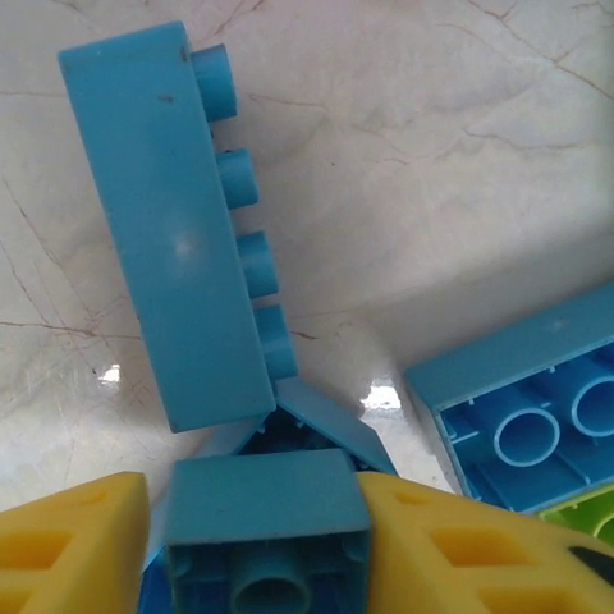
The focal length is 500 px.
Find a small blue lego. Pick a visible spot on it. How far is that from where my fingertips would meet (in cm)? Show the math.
Where the fingertips would meet: pixel (248, 498), depth: about 9.3 cm
Small blue lego: pixel (265, 505), depth: about 7.7 cm
Ahead = object depth - fingertip depth = 7.7 - 9.3 = -1.6 cm
Right of the fingertips: about 0.2 cm
Down from the fingertips: about -0.5 cm
Straight-line distance = sqrt(ahead^2 + right^2 + down^2) = sqrt((-1.6)^2 + 0.2^2 + (-0.5)^2) = 1.7 cm
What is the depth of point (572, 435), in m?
0.10
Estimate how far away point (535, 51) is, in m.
0.10
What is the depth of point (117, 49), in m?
0.07
